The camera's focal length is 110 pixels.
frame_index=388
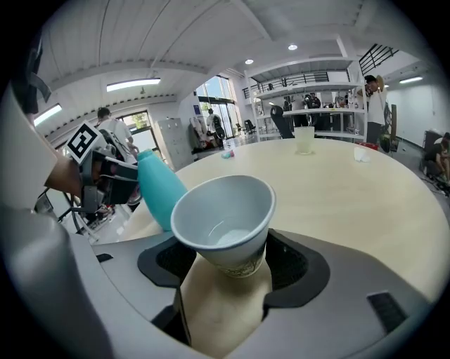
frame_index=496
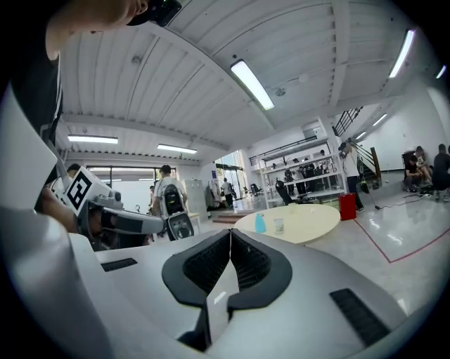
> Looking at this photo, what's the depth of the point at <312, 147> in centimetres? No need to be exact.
251
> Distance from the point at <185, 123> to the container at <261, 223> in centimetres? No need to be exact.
266
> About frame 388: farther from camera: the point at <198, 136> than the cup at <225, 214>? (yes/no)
yes
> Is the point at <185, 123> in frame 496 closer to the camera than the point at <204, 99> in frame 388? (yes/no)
yes
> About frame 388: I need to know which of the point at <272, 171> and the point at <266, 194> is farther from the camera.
point at <272, 171>
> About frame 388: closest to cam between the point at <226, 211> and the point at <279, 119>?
point at <226, 211>
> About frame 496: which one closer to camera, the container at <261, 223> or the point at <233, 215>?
container at <261, 223>
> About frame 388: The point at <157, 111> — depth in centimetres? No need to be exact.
306
